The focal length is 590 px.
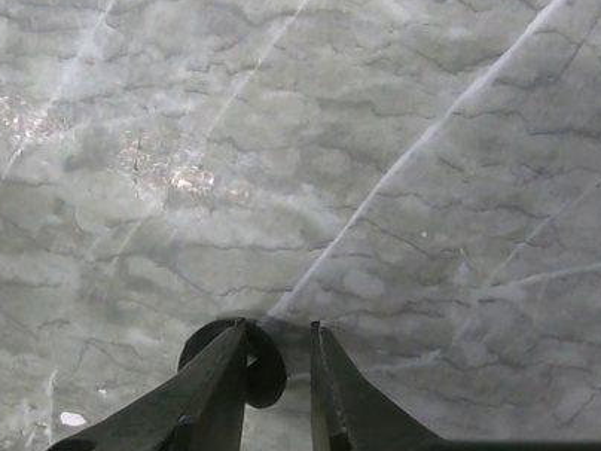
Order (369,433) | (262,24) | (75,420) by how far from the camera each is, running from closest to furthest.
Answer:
(369,433)
(262,24)
(75,420)

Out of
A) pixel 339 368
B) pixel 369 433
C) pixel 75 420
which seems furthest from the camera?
pixel 75 420

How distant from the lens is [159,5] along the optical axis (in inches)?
5.29

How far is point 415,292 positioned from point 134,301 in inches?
2.92

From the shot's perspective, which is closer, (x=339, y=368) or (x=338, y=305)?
(x=339, y=368)

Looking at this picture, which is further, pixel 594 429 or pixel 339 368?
pixel 594 429

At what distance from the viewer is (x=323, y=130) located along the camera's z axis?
13.6 cm

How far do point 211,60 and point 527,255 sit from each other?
0.086 metres

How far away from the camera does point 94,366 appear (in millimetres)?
164

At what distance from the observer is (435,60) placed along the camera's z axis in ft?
0.422

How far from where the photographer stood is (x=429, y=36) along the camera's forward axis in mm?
128

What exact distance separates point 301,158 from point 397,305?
43mm

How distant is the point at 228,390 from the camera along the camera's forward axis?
4.82 inches

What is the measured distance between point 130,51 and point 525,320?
114 mm

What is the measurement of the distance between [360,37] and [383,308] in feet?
0.210

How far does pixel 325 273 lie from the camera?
0.146m

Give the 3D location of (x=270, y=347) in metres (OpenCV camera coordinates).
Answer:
(-0.008, 0.032, 0.152)

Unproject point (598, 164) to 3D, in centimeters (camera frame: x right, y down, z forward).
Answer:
(6.5, -1.3, 12.9)

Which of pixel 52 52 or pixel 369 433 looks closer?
pixel 369 433

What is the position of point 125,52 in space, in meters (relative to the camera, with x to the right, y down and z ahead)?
(-0.041, -0.040, 0.138)

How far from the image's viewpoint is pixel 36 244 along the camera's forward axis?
0.513 ft

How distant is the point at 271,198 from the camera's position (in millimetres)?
143

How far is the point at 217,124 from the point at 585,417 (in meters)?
0.117
